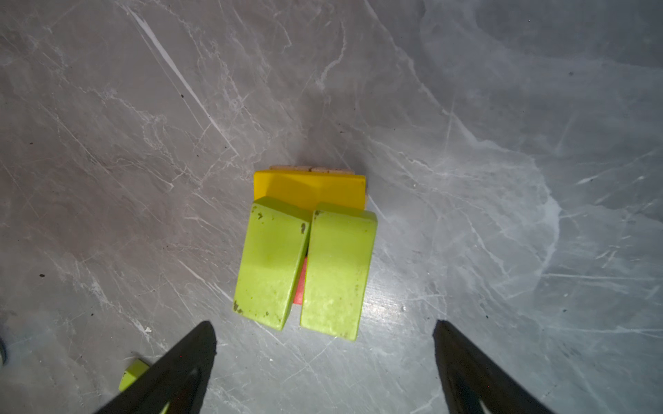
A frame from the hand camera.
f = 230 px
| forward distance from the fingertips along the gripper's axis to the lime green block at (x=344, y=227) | 1.1 inches |
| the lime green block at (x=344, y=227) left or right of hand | right |
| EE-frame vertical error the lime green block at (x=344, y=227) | 1.1 inches up |
